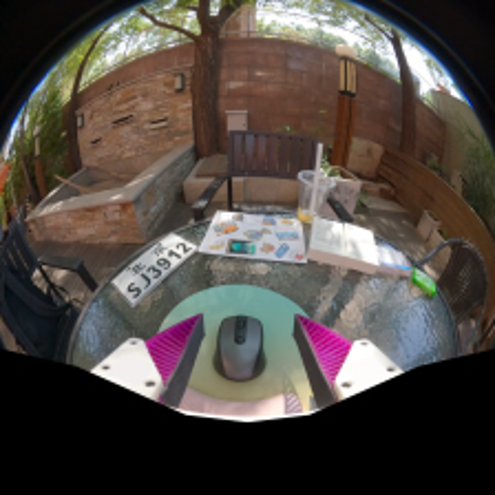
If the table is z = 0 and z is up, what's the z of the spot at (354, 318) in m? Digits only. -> 0.000
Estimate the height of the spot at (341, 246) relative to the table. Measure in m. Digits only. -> 0.027
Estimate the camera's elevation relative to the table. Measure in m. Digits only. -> 0.250
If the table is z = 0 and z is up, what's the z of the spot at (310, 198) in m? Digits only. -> 0.066
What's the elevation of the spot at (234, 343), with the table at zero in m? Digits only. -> 0.036
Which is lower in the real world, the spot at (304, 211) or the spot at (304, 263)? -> spot at (304, 263)
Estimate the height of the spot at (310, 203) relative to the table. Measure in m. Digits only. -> 0.050
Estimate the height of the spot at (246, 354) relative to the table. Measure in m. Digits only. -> 0.038
